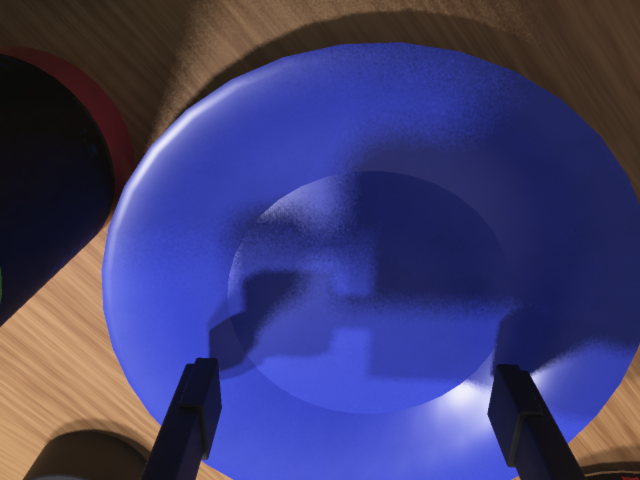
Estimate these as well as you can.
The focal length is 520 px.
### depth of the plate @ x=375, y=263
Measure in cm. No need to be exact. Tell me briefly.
The estimated depth of the plate @ x=375, y=263 from the camera is 16 cm.

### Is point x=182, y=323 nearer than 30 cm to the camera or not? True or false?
true

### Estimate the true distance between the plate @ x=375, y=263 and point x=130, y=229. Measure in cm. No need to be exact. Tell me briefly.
Straight-line distance, the plate @ x=375, y=263 to point x=130, y=229: 7 cm.

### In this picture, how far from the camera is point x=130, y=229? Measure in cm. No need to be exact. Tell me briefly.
The distance from the camera to point x=130, y=229 is 14 cm.

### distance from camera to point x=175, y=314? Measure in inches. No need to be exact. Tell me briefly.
Point x=175, y=314 lies at roughly 6 in from the camera.

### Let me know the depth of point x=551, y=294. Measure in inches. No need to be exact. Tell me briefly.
From the viewpoint of this photo, point x=551, y=294 is 6 in away.

